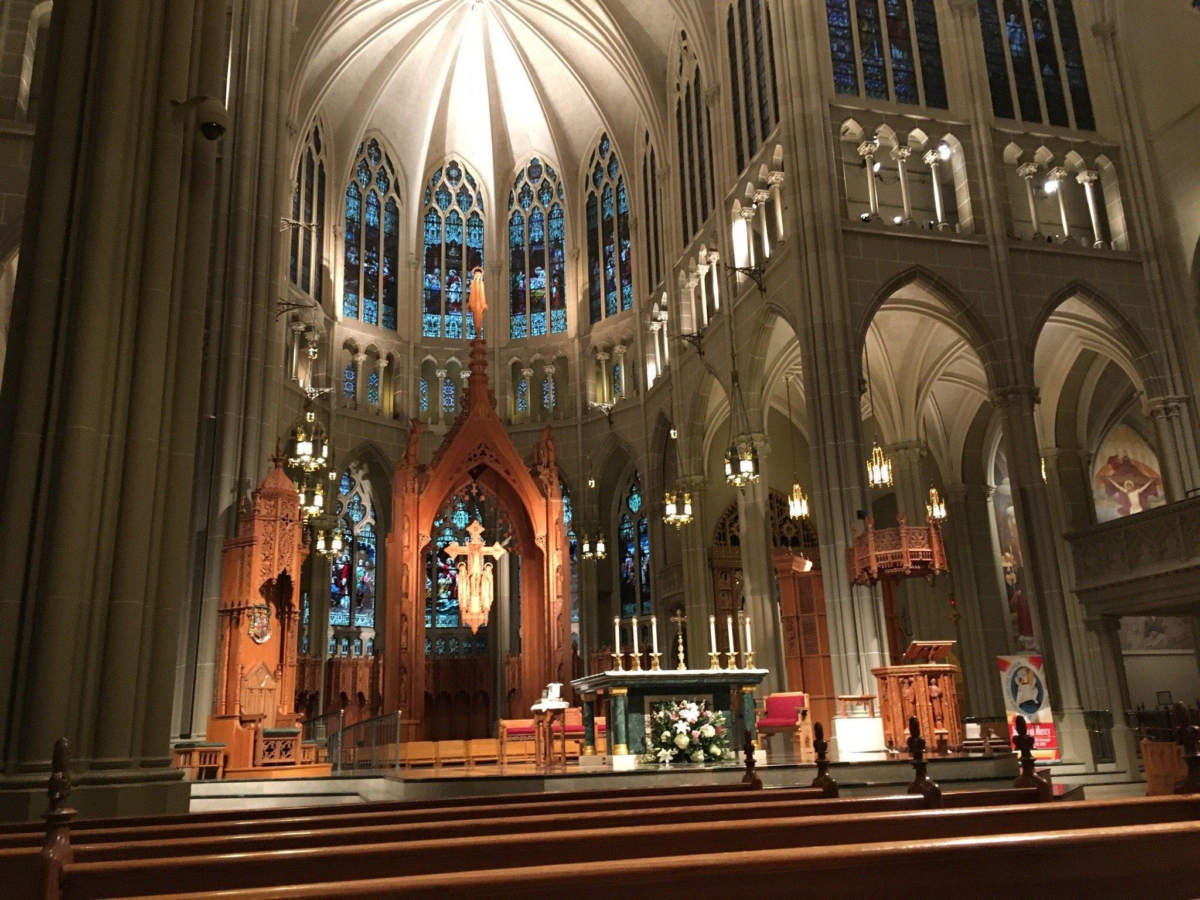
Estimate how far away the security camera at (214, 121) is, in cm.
860.2
